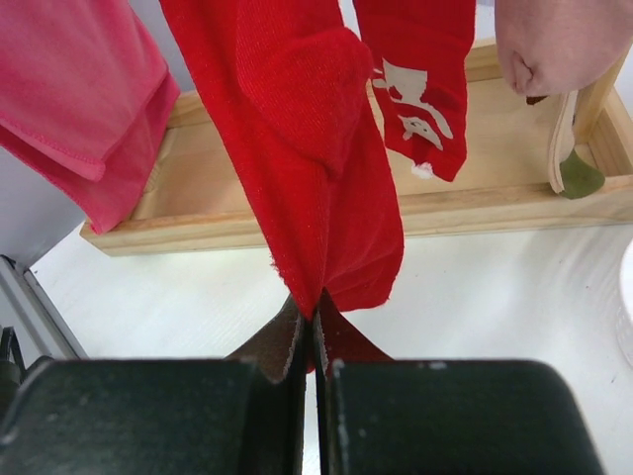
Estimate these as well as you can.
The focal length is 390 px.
What's the spatial distance between the red sock at 306,168 and the spot at 228,243?
a) 0.334 m b) 0.522 m

a

Tell me the distance from the viewpoint to the red sock at 306,168.
a) 0.176 m b) 0.108 m

b

please estimate depth for the spot at 228,243
a) 0.205 m b) 0.428 m

b

Out of the spot at 100,168 and the spot at 60,298, which one is the farther away?
a) the spot at 100,168 b) the spot at 60,298

b

